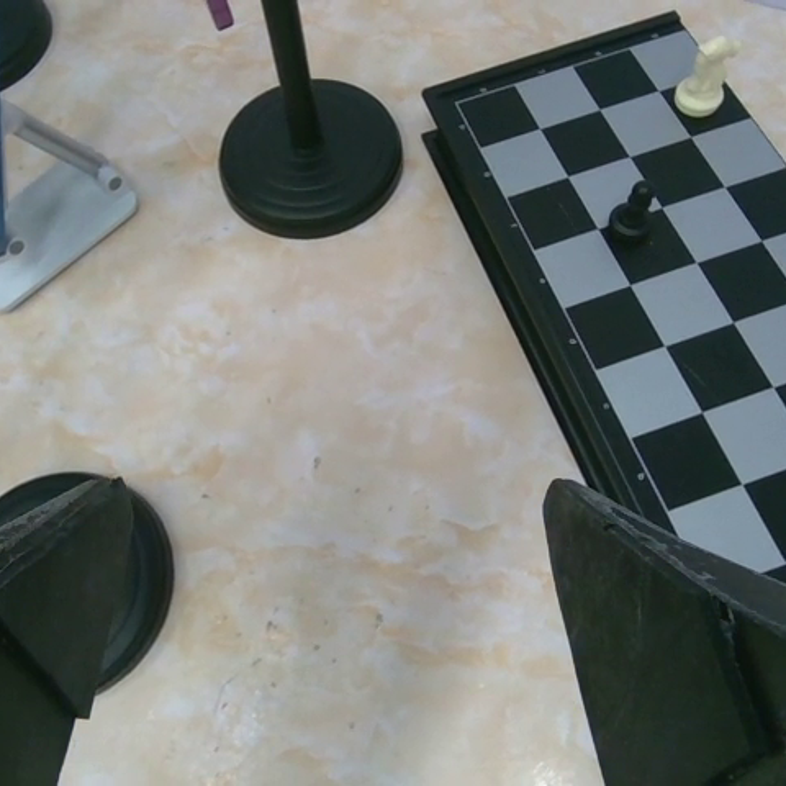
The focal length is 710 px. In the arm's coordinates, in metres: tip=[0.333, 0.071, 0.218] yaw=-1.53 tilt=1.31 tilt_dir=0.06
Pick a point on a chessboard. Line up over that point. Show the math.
Chessboard: at (767, 424)
Where the gripper would land: (373, 624)
Error right in the image ≈ 0.179 m
Error up in the image ≈ 0.079 m
Image right, in the arm's axes = (cos(yaw), sin(yaw)) = (cos(-1.53), sin(-1.53)) = (0.041, -0.999)
Image up, in the arm's axes = (-sin(yaw), cos(yaw)) = (0.999, 0.041)
Move = error right × image right + error up × image up = 0.179 × (0.041, -0.999) + 0.079 × (0.999, 0.041) = (0.086, -0.176) m
Target = tip + move = (0.333, 0.071) + (0.086, -0.176) = (0.419, -0.105) m
Distance to move = √(0.086² + (-0.176)²) = 0.196 m
Lined up already (within 0.02 m)? 0.196 ≥ 0.02, so no
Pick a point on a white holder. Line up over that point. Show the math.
White holder: at (72, 205)
Where the gripper would land: (373, 624)
Error right in the image ≈ -0.184 m
Error up in the image ≈ 0.250 m
Image right, in the arm's axes = (cos(yaw), sin(yaw)) = (cos(-1.53), sin(-1.53)) = (0.041, -0.999)
Image up, in the arm's axes = (-sin(yaw), cos(yaw)) = (0.999, 0.041)
Move = error right × image right + error up × image up = -0.184 × (0.041, -0.999) + 0.250 × (0.999, 0.041) = (0.242, 0.194) m
Target = tip + move = (0.333, 0.071) + (0.242, 0.194) = (0.575, 0.265) m
Distance to move = √(0.242² + 0.194²) = 0.310 m
Lined up already (within 0.02 m)? 0.310 ≥ 0.02, so no
